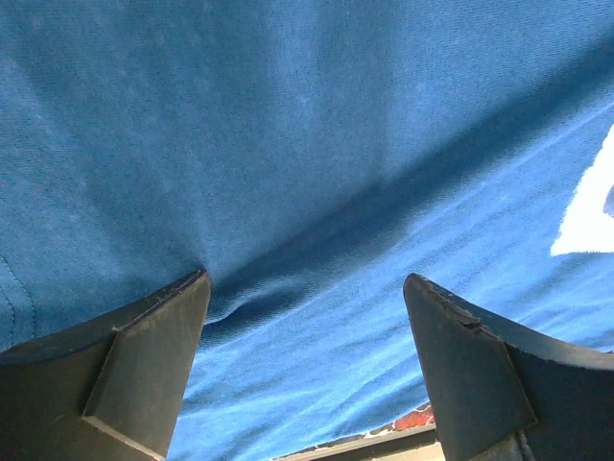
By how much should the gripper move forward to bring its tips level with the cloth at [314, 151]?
2.1 centimetres
